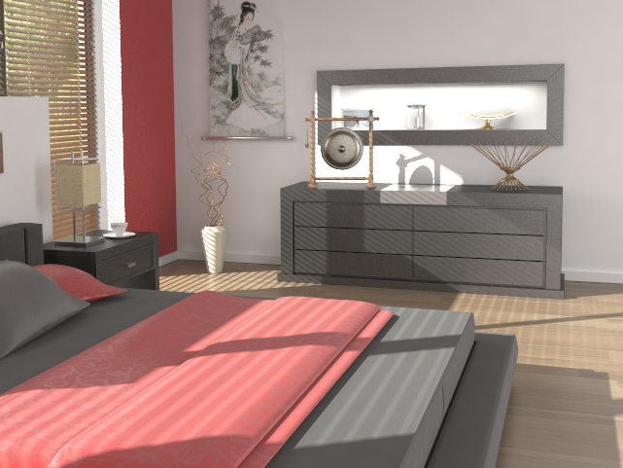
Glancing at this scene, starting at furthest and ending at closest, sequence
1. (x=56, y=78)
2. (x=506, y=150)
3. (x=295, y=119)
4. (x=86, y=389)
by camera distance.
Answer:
(x=295, y=119)
(x=506, y=150)
(x=56, y=78)
(x=86, y=389)

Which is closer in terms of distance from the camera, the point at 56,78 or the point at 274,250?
the point at 56,78

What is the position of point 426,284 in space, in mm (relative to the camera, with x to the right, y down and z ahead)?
(692, 304, 5349)

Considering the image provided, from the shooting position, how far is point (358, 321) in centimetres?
319

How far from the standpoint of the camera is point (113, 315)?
3421 mm

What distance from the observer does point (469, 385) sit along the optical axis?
3.00m

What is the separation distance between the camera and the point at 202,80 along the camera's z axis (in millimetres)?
6178

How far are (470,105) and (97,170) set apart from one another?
270cm

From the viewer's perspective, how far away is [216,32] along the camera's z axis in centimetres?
608

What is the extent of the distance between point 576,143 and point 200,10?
8.95 feet

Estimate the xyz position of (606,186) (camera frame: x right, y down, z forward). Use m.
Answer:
(1.83, -0.30, 5.53)

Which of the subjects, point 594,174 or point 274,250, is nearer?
point 594,174

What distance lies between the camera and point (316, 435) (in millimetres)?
2216

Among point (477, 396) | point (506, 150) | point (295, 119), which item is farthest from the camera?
point (295, 119)

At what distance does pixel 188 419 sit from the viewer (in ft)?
7.12

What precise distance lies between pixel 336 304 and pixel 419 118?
2.79 metres

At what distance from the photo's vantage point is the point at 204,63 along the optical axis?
6.16 metres

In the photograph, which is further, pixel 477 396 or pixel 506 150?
pixel 506 150

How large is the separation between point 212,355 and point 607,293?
3.31 metres

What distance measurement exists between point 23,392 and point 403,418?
1052 millimetres

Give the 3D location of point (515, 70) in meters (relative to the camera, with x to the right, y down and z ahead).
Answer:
(1.29, -1.04, 5.56)

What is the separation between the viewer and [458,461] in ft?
7.80

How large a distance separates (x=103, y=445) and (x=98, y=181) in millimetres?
2696
